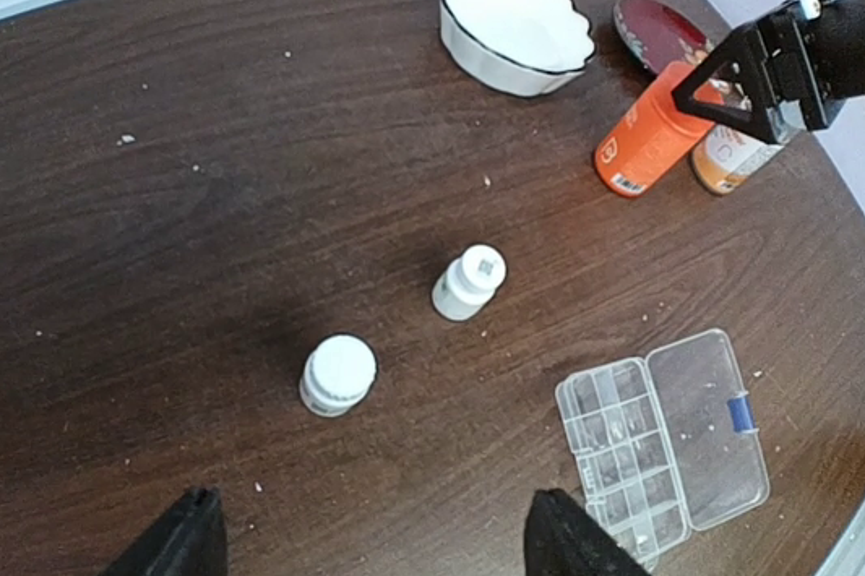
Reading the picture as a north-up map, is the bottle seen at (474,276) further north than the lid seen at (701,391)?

Yes.

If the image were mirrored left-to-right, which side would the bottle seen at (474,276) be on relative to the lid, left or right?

Right.

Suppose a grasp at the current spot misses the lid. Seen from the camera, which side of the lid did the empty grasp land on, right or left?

Left.

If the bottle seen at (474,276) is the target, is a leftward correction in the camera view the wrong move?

Yes.

